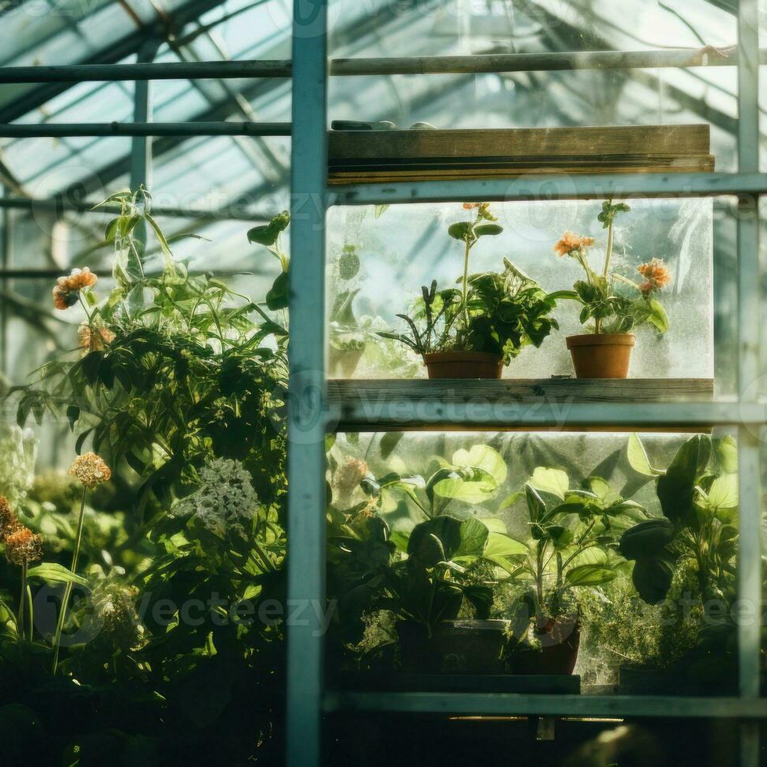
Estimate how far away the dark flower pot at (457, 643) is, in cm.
258.0
